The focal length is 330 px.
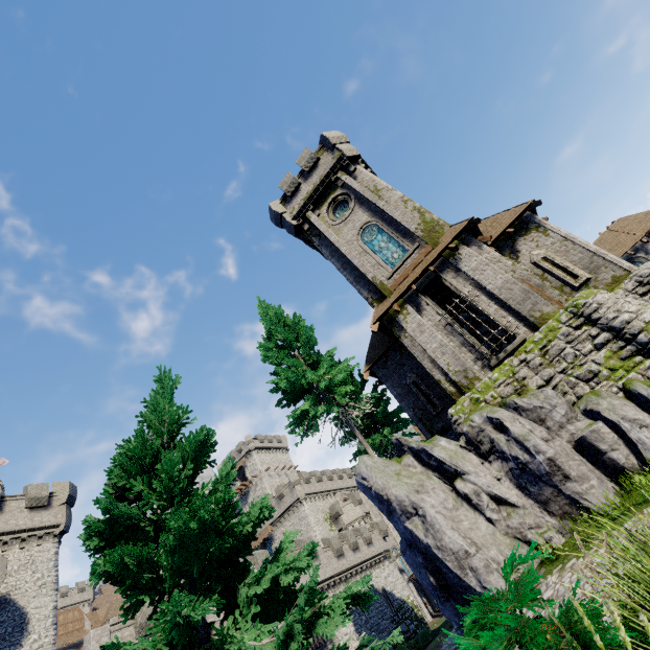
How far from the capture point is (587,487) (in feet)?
29.1

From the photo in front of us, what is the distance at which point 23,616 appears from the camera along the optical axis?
22146 millimetres

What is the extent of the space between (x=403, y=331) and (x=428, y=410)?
15.3 feet

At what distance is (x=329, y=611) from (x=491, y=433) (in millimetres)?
8115

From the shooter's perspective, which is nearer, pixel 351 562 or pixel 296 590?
pixel 296 590

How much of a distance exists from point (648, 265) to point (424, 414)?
37.9 ft

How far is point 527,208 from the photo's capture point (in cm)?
1736

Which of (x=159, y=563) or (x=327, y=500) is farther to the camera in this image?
(x=327, y=500)

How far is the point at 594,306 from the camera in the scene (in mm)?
11721

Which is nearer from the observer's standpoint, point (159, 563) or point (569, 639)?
point (569, 639)

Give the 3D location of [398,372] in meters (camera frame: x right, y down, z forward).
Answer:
(4.34, 2.79, 19.81)

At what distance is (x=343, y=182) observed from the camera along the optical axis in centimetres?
2262

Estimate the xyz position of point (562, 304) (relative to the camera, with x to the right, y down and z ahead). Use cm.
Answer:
(923, -81, 1302)

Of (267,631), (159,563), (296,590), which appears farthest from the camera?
(296,590)

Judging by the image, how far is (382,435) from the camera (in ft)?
64.9

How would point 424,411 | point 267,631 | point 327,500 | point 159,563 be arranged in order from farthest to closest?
point 327,500 → point 424,411 → point 159,563 → point 267,631

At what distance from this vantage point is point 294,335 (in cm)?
1940

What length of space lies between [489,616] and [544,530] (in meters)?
8.29

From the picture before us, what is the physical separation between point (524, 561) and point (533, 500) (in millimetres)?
7804

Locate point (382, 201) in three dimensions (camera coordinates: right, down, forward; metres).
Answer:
(3.38, -7.27, 19.54)

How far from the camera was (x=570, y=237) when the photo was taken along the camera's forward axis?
1615 centimetres

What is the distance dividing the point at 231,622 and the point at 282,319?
1577cm

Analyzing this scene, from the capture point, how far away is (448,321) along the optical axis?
15.4 m
